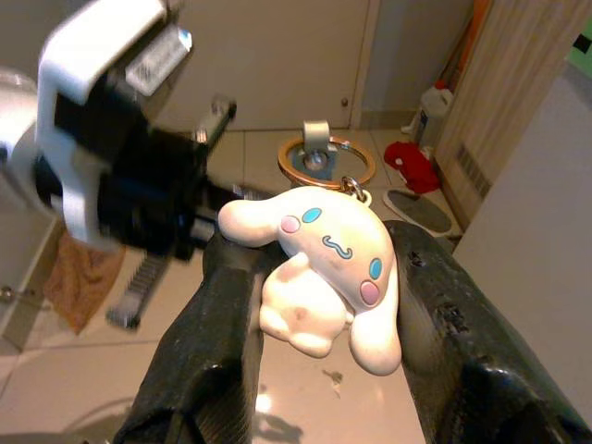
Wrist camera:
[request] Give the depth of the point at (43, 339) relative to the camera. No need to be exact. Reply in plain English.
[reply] It's roughly 95 cm from the lens.
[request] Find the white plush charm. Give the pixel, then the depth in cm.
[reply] (318, 269), 8 cm
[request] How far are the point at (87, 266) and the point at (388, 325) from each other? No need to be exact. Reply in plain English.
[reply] That's roughly 119 cm.
